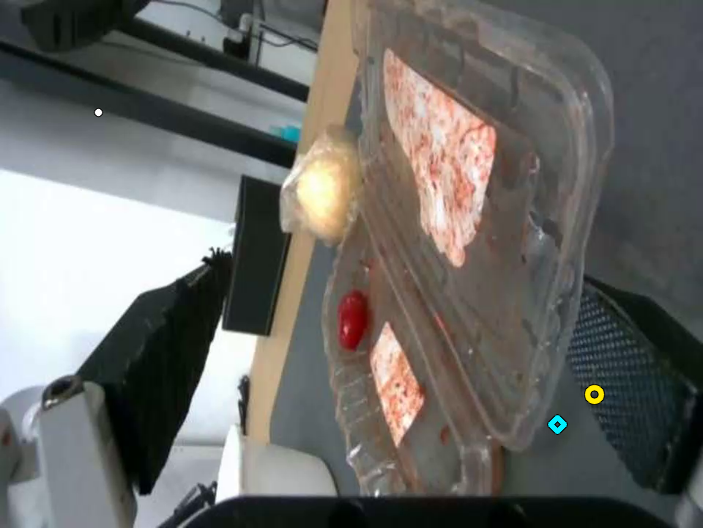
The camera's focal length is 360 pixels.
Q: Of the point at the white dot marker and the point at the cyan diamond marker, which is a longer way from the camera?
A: The point at the white dot marker.
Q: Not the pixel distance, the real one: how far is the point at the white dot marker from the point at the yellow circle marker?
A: 100.0cm.
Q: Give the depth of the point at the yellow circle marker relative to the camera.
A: 9.5cm.
